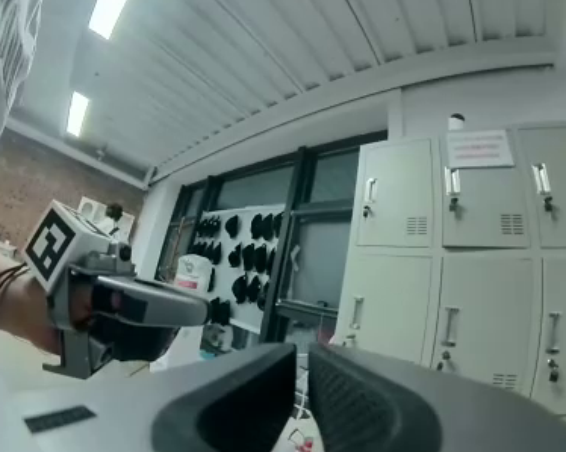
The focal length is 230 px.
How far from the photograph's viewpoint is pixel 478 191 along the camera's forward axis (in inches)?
21.98

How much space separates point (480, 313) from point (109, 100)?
12.495ft

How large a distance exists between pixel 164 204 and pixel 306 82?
314.5 centimetres

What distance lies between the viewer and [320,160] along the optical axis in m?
2.236

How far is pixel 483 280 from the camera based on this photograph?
0.484 meters

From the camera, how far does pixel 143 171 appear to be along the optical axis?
4262 millimetres

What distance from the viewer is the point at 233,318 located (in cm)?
219.0

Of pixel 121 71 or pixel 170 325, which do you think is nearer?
pixel 170 325

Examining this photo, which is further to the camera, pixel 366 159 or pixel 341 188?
pixel 341 188

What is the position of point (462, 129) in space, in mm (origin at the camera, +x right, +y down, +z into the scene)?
(631, -351, 640)

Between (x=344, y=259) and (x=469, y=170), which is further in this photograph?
(x=344, y=259)

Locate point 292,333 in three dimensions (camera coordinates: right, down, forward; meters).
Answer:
(0.075, 0.903, 1.805)

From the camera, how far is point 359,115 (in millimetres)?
1669

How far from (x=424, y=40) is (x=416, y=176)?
4.203ft

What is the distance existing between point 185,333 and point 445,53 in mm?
2824

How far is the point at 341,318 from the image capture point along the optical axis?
732 mm

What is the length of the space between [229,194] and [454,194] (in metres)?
2.820

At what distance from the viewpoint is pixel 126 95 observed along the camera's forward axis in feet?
7.406

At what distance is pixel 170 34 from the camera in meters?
1.472

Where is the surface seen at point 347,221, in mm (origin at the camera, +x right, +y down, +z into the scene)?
(503, -37, 1741)

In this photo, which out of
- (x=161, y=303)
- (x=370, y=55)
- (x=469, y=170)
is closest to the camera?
(x=161, y=303)

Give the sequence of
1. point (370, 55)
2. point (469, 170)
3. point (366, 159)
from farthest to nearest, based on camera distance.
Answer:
1. point (370, 55)
2. point (366, 159)
3. point (469, 170)

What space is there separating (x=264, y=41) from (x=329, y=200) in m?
1.413
